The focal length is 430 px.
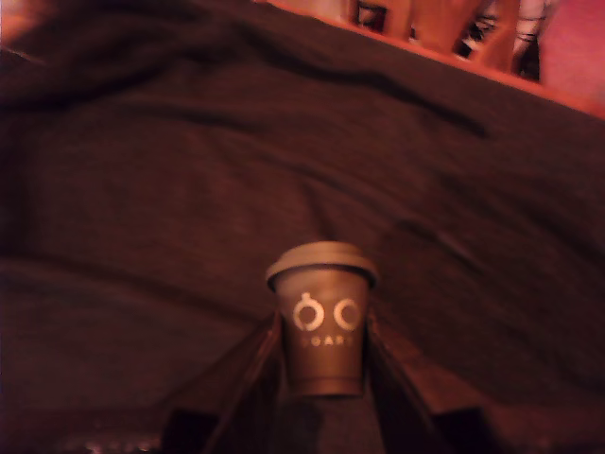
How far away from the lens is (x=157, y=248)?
0.32m

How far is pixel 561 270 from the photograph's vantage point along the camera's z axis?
0.29 metres

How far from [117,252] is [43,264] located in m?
0.05

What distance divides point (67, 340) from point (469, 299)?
258mm

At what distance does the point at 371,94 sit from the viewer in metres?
0.41

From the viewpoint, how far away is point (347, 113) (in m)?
0.40

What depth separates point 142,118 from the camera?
393mm

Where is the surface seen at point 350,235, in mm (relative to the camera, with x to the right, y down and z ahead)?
(36, 6, 316)

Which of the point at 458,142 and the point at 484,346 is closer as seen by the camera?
the point at 484,346

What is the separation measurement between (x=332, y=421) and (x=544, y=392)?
12.1 centimetres

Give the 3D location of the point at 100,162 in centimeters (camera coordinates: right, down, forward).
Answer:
(-16.9, -5.5, 36.5)

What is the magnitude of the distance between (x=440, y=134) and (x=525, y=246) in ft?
0.41

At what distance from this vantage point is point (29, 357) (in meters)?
0.27

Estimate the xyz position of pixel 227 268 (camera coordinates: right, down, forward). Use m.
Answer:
(-0.052, 0.029, 0.304)

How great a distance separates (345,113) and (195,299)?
217mm

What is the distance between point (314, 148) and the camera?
1.213 feet

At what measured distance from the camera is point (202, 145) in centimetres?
37.8

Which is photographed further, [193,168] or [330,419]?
[193,168]

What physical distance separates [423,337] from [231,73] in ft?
1.00

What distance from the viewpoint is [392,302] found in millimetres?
282
